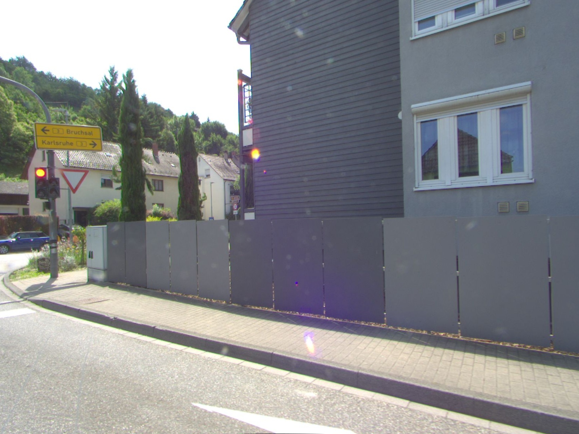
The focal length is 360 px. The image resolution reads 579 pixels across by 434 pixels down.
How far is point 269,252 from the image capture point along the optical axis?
5.78 metres

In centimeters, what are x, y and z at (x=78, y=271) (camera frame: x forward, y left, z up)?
(1126, 683, -169)

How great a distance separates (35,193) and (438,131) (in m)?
44.7

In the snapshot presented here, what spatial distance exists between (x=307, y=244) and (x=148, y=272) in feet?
13.5

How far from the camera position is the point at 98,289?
7.74 metres

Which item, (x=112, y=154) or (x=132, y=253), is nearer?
(x=132, y=253)

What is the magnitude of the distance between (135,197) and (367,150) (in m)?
6.55

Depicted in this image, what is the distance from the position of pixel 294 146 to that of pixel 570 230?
6416 mm

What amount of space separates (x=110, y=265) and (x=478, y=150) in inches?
328

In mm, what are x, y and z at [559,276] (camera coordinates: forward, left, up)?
(3915, -2898, -619)

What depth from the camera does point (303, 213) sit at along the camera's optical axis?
916 cm

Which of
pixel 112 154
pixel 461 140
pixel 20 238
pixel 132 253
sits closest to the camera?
pixel 461 140

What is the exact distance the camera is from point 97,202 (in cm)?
3624

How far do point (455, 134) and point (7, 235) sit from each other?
100 feet

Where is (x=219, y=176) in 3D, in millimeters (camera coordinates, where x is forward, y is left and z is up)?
(52036, 10357, 5703)

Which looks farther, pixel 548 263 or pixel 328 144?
pixel 328 144

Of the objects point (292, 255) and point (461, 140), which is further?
point (461, 140)

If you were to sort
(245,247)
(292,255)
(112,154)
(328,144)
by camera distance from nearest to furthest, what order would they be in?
(292,255)
(245,247)
(328,144)
(112,154)

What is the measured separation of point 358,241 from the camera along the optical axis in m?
5.05

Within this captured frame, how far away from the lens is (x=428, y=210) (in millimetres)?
6411

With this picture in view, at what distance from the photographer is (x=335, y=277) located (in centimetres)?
519

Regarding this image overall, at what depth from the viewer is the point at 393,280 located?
15.6 ft

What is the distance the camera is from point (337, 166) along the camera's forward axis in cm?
864
